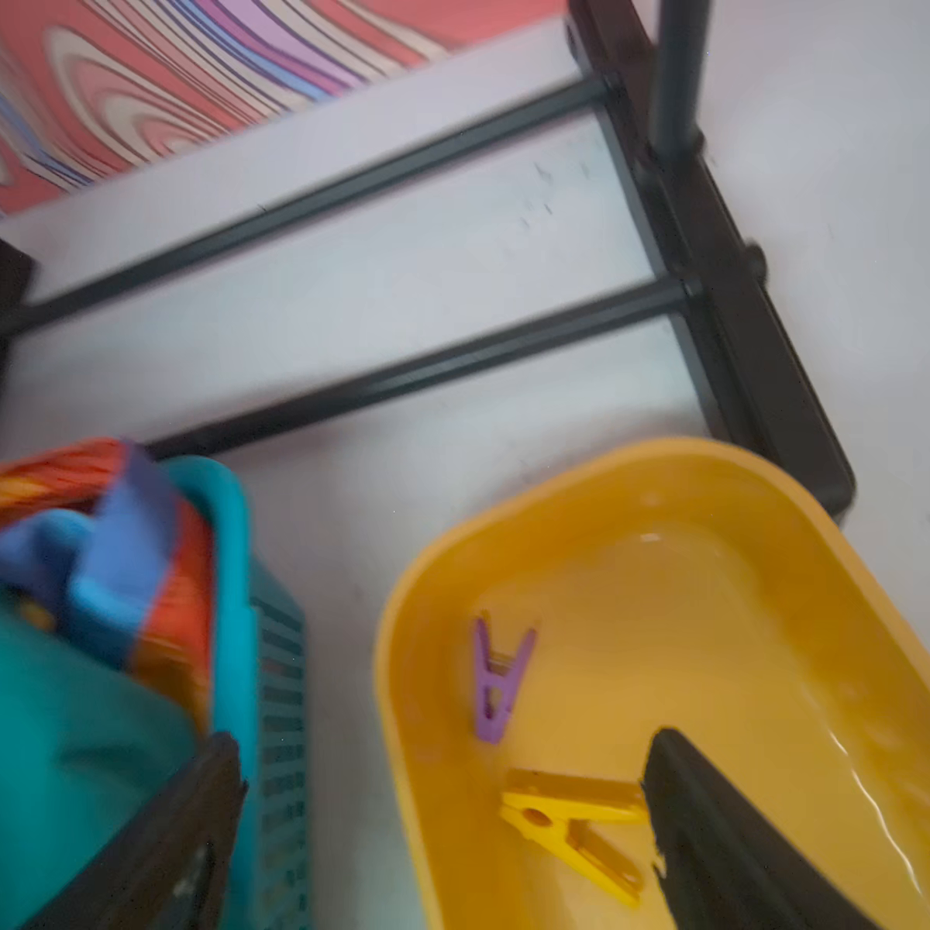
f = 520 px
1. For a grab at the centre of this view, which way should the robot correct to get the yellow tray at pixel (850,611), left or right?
right
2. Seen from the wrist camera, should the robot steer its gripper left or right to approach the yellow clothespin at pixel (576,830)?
right
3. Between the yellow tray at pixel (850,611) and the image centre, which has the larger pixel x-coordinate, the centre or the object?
the object
